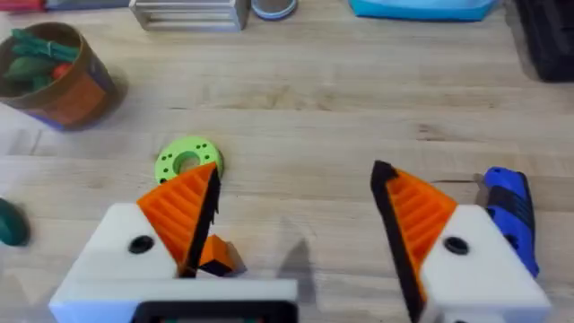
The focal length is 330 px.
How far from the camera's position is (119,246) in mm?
115

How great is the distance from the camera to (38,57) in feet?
1.55

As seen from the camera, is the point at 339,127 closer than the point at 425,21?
Yes

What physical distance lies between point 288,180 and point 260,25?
0.973 ft

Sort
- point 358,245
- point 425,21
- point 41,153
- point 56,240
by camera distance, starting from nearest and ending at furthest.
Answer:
1. point 358,245
2. point 56,240
3. point 41,153
4. point 425,21

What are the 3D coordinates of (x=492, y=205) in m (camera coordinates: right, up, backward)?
(0.228, -0.056, -0.370)

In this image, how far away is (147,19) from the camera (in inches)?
22.90

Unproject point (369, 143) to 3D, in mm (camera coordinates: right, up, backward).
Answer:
(107, 18, -450)

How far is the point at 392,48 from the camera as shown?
52.0cm

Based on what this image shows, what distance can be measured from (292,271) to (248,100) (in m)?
0.26

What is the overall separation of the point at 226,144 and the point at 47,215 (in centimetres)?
25.9

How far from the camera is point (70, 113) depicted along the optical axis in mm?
467

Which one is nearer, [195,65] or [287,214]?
[287,214]

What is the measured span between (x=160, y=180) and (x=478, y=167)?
0.41 meters

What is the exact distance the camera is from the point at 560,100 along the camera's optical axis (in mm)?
451

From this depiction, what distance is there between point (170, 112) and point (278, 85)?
0.560 feet

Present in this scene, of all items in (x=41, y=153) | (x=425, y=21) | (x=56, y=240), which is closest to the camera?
(x=56, y=240)

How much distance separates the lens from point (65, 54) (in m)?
0.46

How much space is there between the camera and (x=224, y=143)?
471mm

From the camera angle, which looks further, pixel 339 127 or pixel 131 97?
pixel 131 97

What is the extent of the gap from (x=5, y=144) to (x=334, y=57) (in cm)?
52.8

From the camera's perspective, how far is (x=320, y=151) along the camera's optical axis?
0.45m

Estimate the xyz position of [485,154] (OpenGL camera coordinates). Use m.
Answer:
(0.254, 0.002, -0.427)
